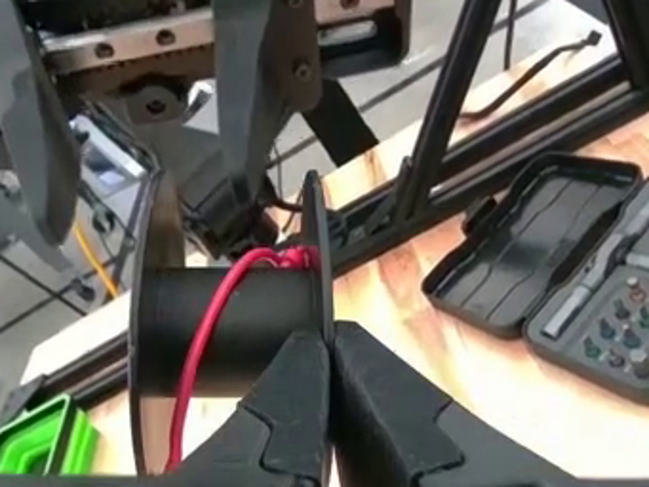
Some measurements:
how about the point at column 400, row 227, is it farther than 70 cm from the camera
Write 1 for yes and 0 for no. 0
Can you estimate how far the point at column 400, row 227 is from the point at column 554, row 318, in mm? approx. 184 mm
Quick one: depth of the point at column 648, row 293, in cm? approx. 37 cm
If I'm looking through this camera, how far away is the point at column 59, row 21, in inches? approx. 7 in
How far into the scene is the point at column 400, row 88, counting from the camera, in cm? approx. 244 cm
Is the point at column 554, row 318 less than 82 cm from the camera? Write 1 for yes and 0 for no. 1
